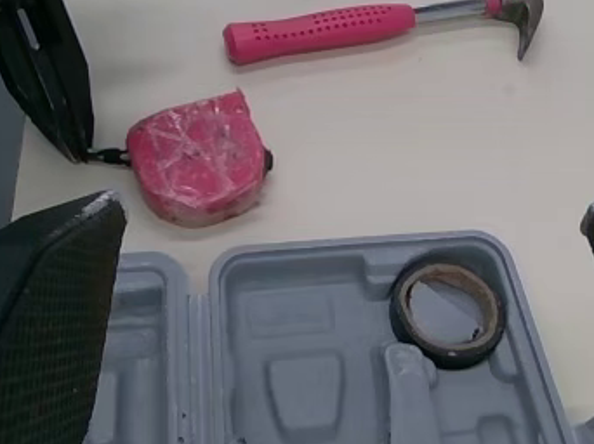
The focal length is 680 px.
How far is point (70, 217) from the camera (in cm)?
8.5
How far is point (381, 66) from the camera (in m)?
0.354
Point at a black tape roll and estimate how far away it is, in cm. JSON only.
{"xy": [448, 356], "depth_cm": 24.9}
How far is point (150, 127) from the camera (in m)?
0.301
